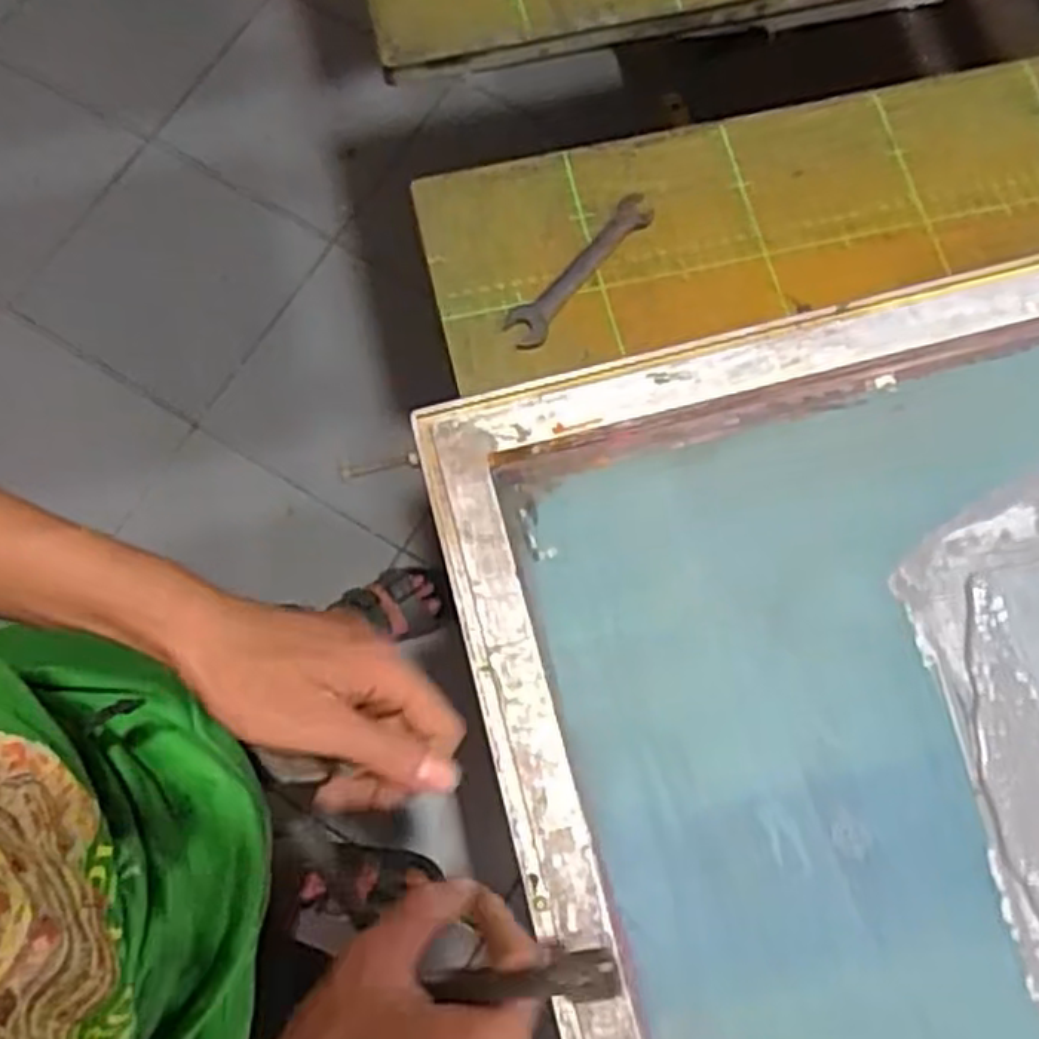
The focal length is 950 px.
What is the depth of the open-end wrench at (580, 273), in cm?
57.1
